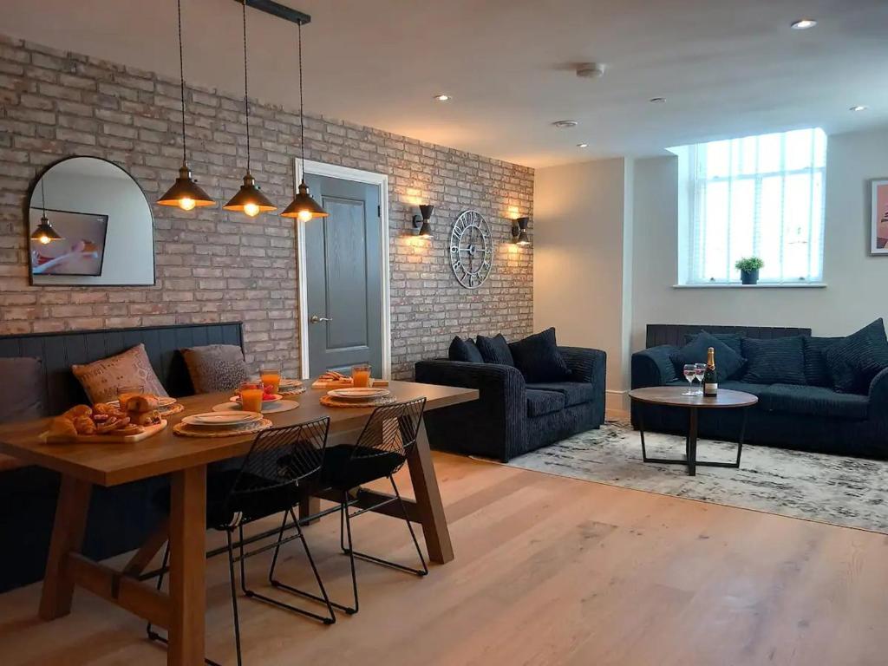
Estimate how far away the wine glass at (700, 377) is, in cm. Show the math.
Endpoints: (700, 362), (700, 395)
Physical size ~ 22.0 cm
Size in the image = 395 - 362 = 33 px
Focal length ~ 690 px
Depth = focal length * physical size / size in the image = 690 * 22.0 / 33 = 460.0 cm
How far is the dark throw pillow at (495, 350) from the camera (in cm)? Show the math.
Endpoints: (476, 336), (514, 365)
Physical size ~ 39.6 cm
Size in the image = sqrt((514 - 476)**2 + (365 - 336)**2) = 48 px
Depth = focal length * physical size / size in the image = 690 * 39.6 / 48 = 569.2 cm
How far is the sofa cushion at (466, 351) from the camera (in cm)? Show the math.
Endpoints: (447, 355), (484, 360)
Physical size ~ 28.4 cm
Size in the image = sqrt((484 - 447)**2 + (360 - 355)**2) = 37 px
Depth = focal length * physical size / size in the image = 690 * 28.4 / 37 = 529.6 cm
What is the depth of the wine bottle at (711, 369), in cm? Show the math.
Endpoints: (710, 347), (710, 397)
Physical size ~ 34.4 cm
Size in the image = 397 - 347 = 50 px
Depth = focal length * physical size / size in the image = 690 * 34.4 / 50 = 474.7 cm
